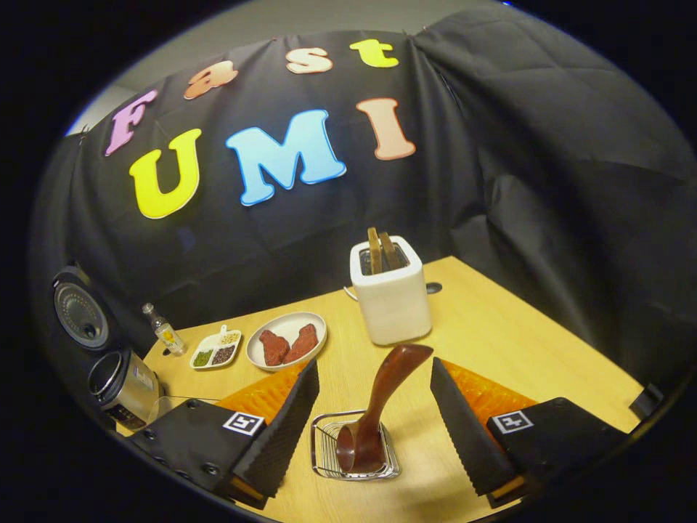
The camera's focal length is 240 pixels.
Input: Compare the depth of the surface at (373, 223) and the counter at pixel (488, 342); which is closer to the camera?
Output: The counter at pixel (488, 342) is nearer the lens.
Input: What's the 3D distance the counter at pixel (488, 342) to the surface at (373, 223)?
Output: About 601 mm.
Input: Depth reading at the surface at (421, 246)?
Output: 879 mm or so.
